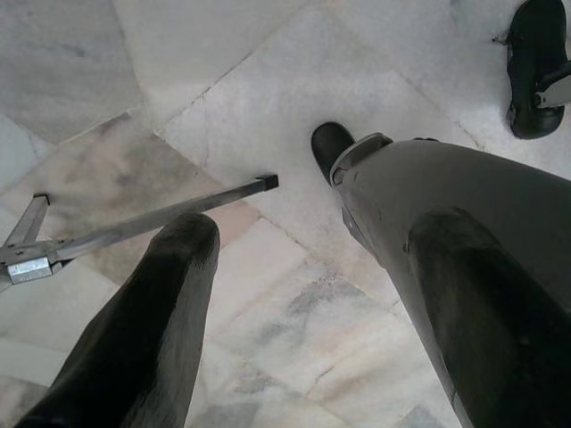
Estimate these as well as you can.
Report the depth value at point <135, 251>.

About 25.5 in

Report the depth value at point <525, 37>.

About 19.0 in

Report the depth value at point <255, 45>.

About 20.6 in

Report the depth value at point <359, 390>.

About 28.4 in

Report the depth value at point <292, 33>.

About 20.3 in

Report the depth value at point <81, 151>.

About 23.2 in

